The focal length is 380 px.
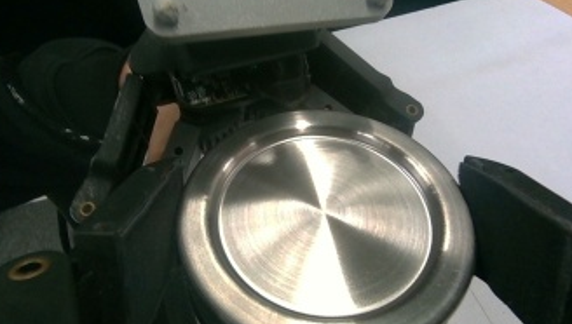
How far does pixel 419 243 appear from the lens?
7.6 centimetres

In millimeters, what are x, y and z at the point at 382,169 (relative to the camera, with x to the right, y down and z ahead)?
(22, 2, 87)

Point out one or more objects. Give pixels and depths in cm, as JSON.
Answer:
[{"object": "brushed metal lid", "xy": [323, 211], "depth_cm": 8.1}]

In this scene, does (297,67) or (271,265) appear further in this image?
(297,67)

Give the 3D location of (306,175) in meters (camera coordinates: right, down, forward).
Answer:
(0.005, 0.003, 0.086)

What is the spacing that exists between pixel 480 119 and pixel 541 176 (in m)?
0.079

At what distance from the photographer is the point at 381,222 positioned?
3.11 inches

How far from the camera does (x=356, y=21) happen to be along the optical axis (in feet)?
0.311

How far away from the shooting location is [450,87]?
1.296ft

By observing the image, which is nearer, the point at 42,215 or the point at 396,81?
the point at 396,81

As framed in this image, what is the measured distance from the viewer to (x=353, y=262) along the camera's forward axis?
74mm

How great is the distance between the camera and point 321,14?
0.091 metres

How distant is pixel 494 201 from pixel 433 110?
0.320 m

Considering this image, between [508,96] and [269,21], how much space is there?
36.5cm

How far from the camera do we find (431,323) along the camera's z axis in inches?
2.64

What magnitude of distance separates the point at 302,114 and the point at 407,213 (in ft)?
0.116

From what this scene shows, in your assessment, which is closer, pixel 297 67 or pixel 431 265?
pixel 431 265

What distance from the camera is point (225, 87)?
5.26 inches
